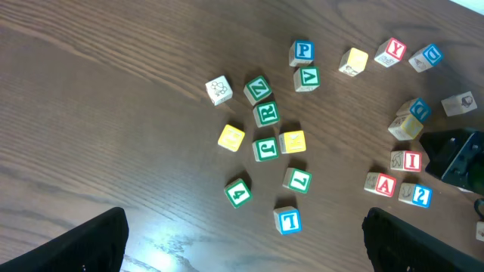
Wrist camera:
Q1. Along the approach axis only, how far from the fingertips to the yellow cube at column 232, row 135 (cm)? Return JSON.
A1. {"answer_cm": 24.4}

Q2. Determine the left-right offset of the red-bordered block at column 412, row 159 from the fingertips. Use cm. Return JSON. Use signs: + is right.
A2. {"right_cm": 26.2}

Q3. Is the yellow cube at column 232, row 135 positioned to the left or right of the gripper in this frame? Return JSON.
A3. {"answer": "left"}

